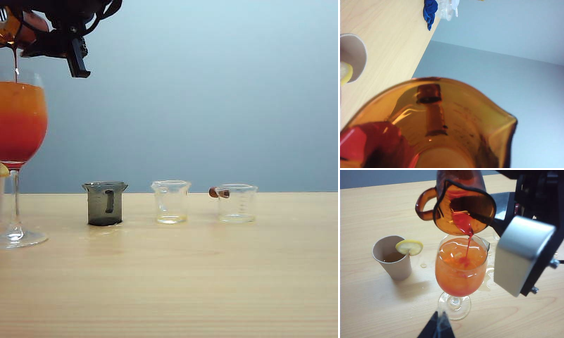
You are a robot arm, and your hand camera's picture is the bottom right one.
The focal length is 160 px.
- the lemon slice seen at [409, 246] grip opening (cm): 5
